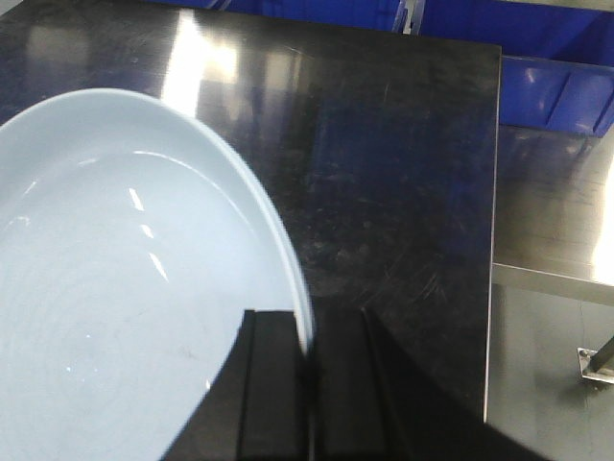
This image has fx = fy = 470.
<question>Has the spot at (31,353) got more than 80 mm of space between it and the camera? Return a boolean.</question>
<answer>true</answer>
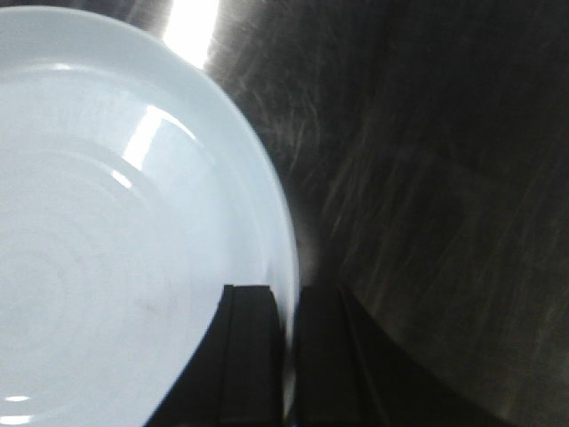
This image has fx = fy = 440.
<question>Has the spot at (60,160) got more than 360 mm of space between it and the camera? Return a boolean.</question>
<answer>false</answer>
